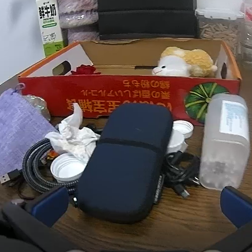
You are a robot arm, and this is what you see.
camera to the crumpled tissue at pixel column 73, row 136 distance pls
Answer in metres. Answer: Roughly 0.246 metres.
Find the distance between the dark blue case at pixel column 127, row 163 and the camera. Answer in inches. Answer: Roughly 8.3 inches.
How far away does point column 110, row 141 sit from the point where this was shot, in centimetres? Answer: Roughly 23.5 centimetres.
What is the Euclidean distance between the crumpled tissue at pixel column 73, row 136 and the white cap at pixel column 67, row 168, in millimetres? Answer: Roughly 35 millimetres.
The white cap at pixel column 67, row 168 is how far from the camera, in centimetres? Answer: Roughly 24.1 centimetres.
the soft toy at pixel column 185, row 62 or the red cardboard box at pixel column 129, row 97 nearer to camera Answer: The red cardboard box.
